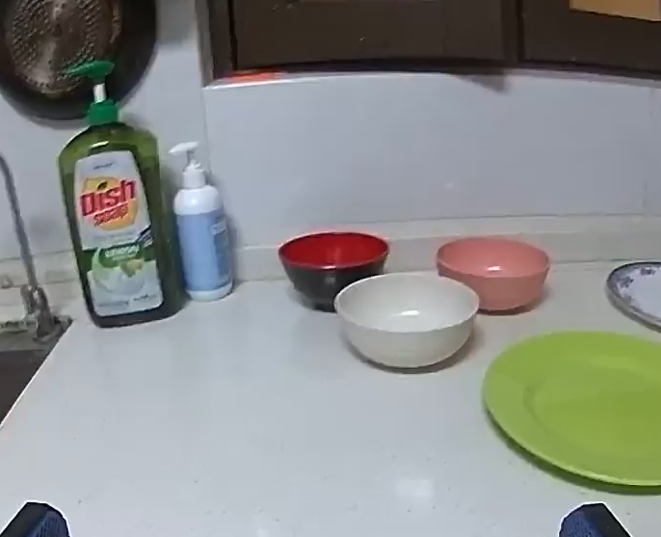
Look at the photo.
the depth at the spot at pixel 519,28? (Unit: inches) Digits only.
27.4
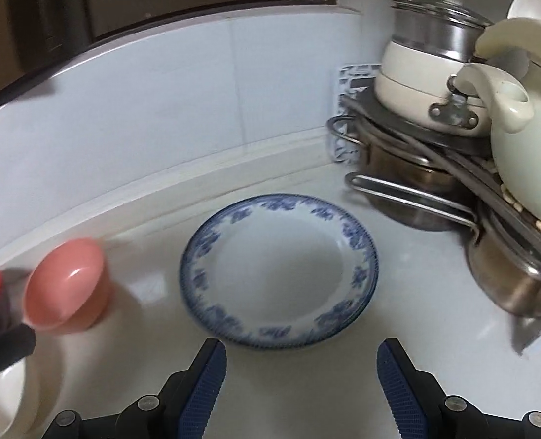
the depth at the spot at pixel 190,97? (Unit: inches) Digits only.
13.3
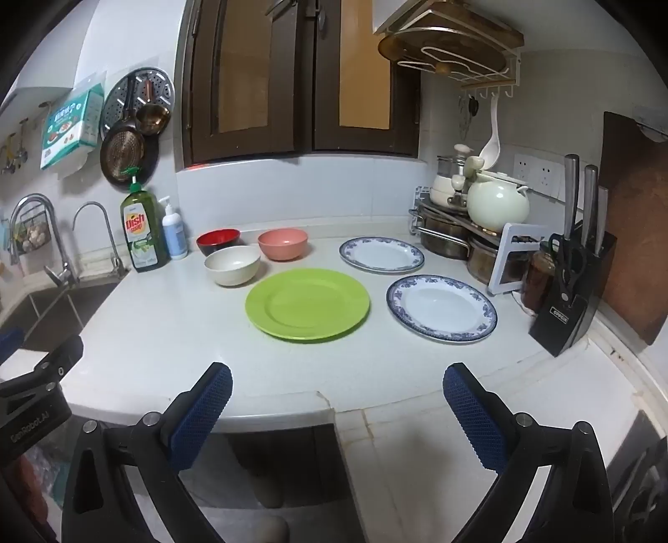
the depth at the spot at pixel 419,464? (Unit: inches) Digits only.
8.0
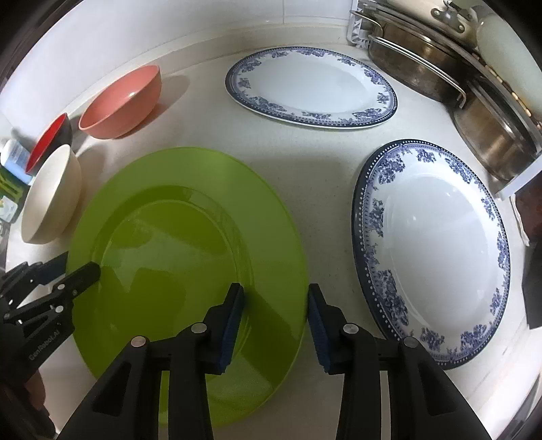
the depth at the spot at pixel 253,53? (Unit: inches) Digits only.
8.6
